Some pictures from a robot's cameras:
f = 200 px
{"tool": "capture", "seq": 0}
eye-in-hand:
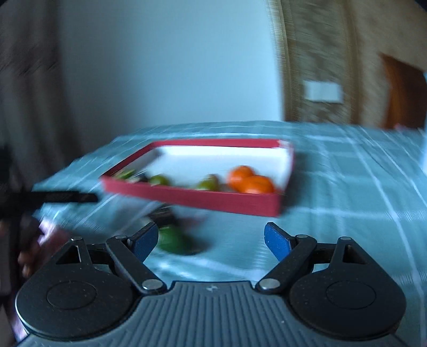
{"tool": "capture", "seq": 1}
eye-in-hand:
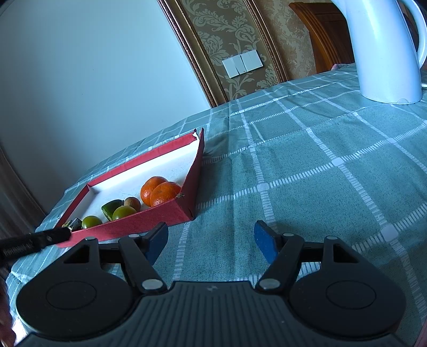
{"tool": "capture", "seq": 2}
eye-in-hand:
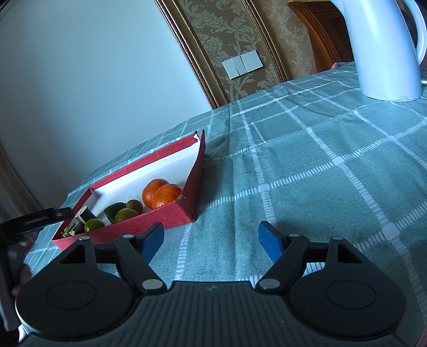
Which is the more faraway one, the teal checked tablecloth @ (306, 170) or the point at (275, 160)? the point at (275, 160)
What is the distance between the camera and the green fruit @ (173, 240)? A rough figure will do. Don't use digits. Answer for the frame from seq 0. eight inches
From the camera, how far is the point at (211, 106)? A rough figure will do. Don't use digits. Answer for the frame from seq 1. thirty-two inches
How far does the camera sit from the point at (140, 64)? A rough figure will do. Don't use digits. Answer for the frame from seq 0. thirty-four inches
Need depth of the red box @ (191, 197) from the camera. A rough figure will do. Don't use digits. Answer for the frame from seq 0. ten inches
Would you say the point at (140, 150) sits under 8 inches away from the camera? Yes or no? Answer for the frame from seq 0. no
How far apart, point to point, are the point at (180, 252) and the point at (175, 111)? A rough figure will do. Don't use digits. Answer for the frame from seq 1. thirty-two inches
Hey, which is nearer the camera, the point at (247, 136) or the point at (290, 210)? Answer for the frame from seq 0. the point at (290, 210)
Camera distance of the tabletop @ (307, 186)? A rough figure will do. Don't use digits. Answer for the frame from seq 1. seven inches
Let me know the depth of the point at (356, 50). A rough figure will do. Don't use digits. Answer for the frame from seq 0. twenty-five inches
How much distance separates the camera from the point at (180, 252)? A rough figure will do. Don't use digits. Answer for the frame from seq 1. seven inches
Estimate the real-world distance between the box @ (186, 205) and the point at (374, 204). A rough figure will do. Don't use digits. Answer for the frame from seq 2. seven inches
